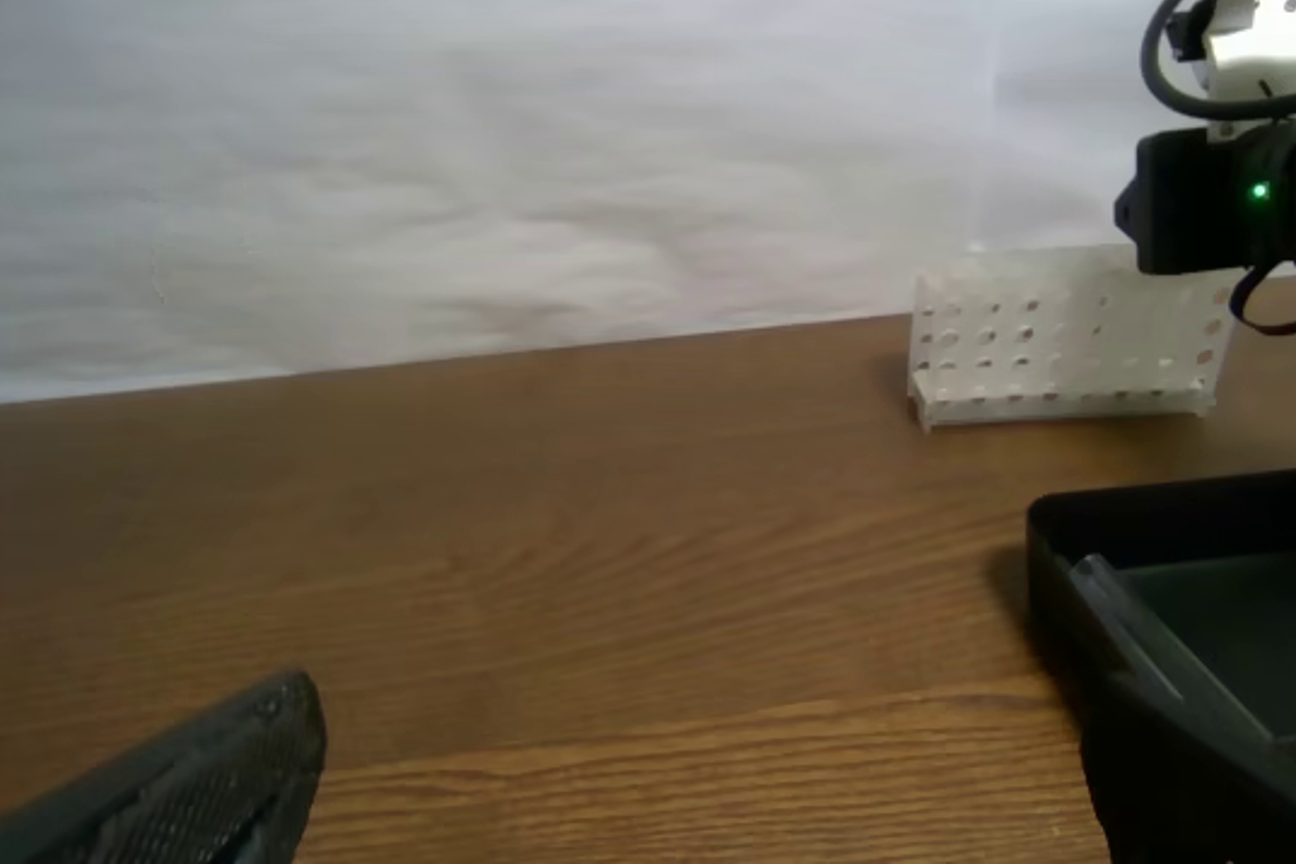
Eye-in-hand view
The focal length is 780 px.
closer to viewer the white test tube rack vs the black tray ... The black tray
the white test tube rack grip opening ... 11 centimeters
physical length of the white test tube rack ... 19 centimeters
the white test tube rack at (1065, 346)–the black tray at (1149, 539) distance ... 15 centimeters
